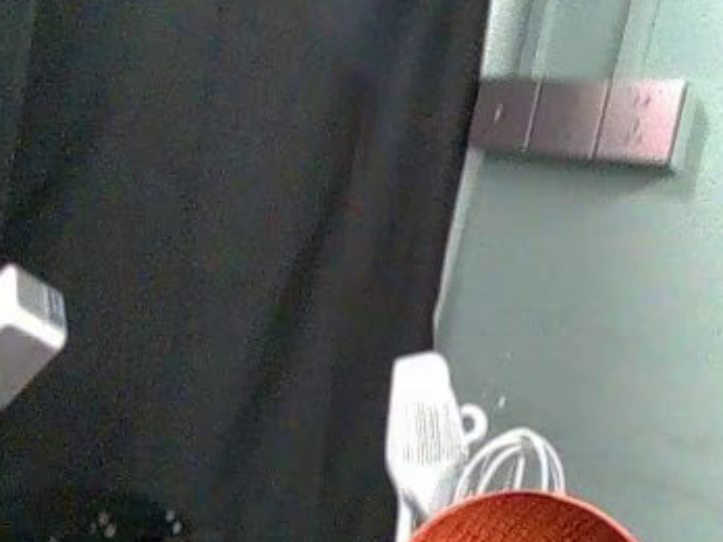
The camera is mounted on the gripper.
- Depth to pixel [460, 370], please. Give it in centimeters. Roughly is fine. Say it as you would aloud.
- ninety-nine centimetres
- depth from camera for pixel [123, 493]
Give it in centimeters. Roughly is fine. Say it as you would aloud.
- eighty-eight centimetres
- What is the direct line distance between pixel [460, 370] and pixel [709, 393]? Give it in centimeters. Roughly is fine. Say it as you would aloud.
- thirty-one centimetres
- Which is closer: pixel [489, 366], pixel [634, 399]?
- pixel [634, 399]
